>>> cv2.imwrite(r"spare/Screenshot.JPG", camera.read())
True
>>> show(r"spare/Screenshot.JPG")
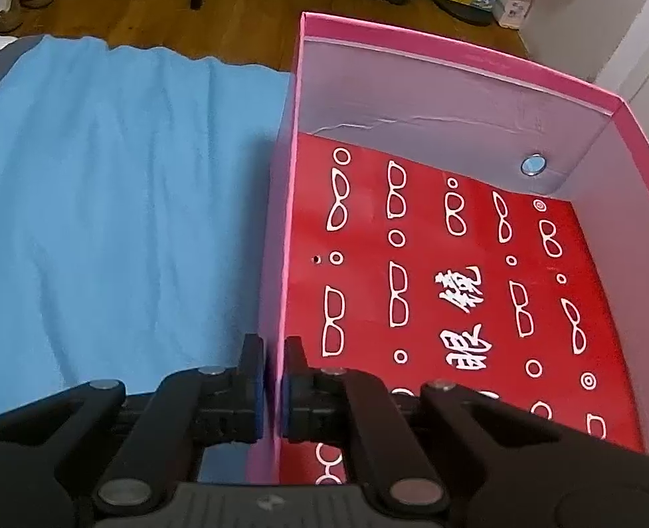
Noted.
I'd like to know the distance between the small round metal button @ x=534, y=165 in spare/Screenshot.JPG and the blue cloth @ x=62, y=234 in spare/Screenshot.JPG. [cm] about 28.7 cm
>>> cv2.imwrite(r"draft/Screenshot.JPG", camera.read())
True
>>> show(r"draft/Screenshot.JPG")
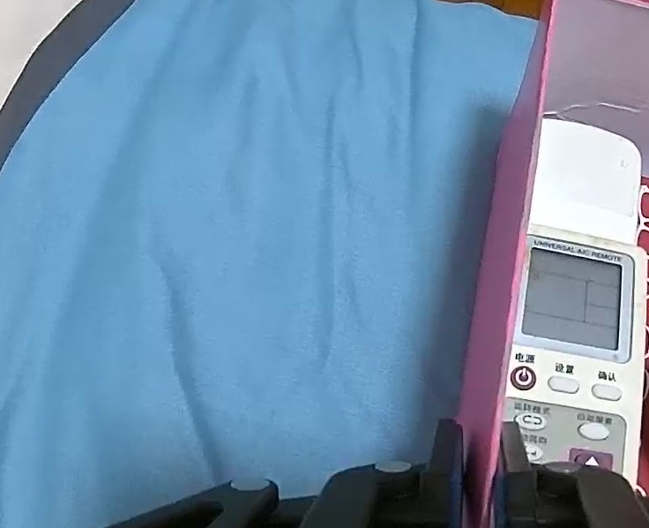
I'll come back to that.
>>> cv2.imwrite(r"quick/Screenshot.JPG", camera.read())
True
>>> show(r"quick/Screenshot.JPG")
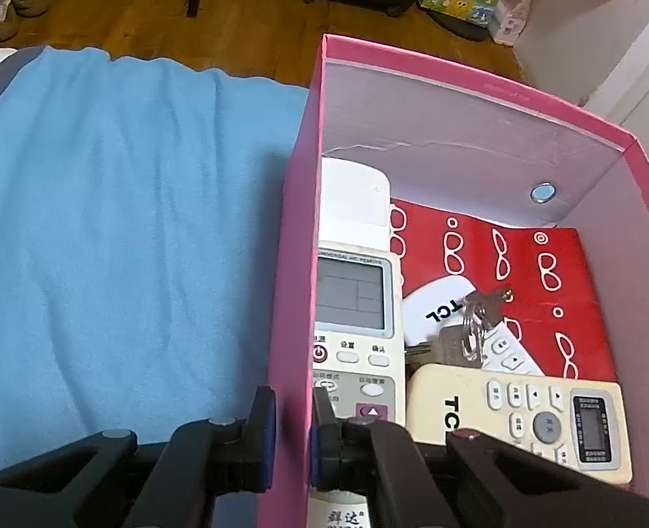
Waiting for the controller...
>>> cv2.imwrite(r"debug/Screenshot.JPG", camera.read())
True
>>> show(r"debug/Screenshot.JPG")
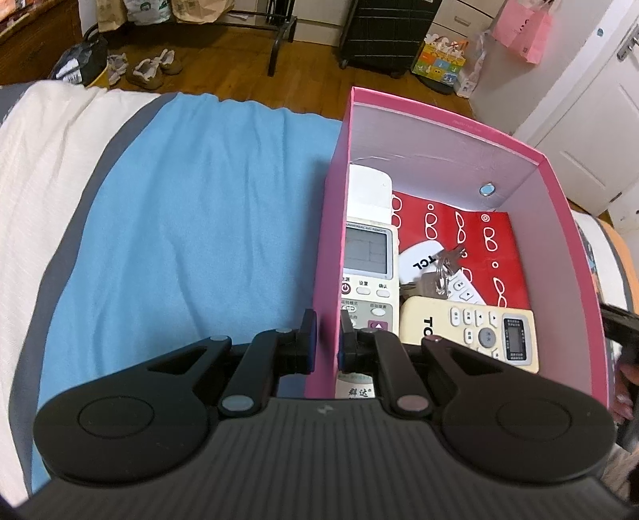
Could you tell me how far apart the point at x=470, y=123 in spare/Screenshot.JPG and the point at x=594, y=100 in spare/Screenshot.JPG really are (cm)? about 8.2 cm
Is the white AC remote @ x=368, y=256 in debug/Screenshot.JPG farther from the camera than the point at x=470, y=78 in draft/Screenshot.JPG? no
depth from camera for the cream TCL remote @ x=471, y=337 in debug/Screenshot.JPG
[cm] about 18.5 cm
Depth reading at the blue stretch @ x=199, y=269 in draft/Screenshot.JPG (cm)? about 25.9 cm
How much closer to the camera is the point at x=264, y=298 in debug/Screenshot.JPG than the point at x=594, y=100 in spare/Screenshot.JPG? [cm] 3.7 cm
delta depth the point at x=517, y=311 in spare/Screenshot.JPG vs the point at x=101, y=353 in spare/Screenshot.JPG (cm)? about 3.8 cm
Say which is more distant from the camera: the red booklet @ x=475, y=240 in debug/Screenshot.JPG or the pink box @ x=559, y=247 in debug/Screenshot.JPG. the red booklet
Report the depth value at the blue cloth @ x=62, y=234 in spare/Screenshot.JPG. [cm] about 24.2 cm
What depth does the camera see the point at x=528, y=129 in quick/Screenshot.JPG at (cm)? about 26.0 cm
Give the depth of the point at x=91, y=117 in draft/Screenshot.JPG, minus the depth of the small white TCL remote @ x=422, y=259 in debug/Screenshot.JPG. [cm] 5.9 cm
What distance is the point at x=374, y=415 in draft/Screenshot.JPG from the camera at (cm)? about 22.8 cm
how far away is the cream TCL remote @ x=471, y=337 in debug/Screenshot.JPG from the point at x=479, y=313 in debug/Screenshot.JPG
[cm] about 2.1 cm
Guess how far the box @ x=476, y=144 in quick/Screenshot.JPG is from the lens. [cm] about 27.0 cm
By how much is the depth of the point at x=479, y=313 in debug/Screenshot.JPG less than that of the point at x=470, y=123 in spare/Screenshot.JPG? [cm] 7.9 cm
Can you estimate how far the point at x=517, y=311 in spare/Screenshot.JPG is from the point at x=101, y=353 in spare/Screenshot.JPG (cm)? about 21.1 cm
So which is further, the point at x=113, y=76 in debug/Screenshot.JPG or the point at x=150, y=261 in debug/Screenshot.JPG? the point at x=113, y=76 in debug/Screenshot.JPG
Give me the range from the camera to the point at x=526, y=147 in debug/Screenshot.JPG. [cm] about 22.0 cm
